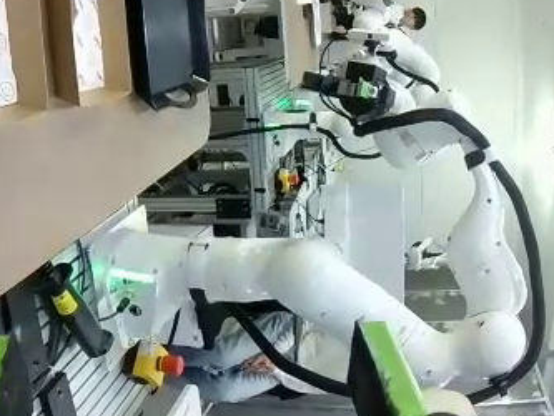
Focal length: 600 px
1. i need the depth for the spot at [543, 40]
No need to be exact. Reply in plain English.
The spot at [543, 40] sits about 148 in away.
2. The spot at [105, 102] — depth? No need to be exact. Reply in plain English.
Maybe 27 in.
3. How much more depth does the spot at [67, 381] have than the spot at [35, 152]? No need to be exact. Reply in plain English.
Roughly 13 in farther from the camera.
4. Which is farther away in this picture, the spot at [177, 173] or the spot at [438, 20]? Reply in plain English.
It's the spot at [438, 20].
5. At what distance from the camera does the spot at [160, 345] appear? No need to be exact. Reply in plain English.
That's 45 in.
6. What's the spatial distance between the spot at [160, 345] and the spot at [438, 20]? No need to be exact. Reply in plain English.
156 in
